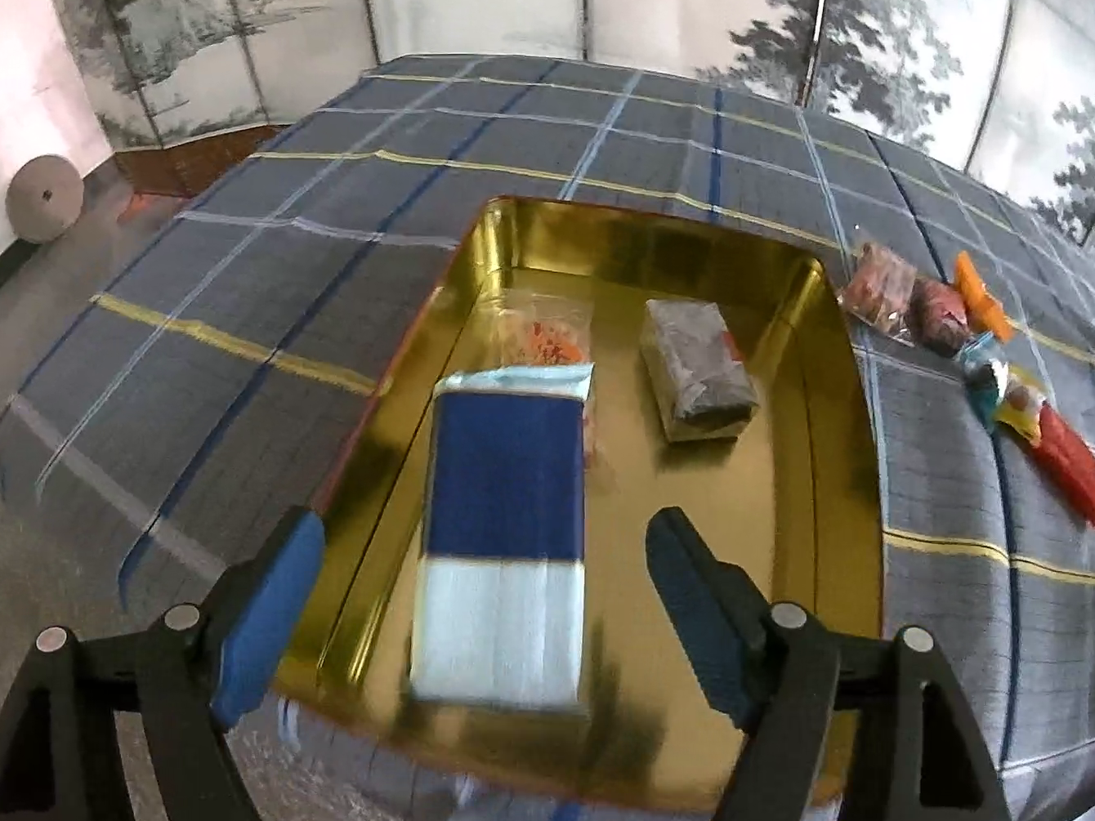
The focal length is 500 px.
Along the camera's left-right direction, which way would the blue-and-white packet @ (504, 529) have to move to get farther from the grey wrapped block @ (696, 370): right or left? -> left
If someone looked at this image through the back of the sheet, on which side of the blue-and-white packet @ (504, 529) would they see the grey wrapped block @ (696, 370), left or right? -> left
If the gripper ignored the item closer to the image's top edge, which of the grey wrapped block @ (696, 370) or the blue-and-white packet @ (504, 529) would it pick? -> the blue-and-white packet
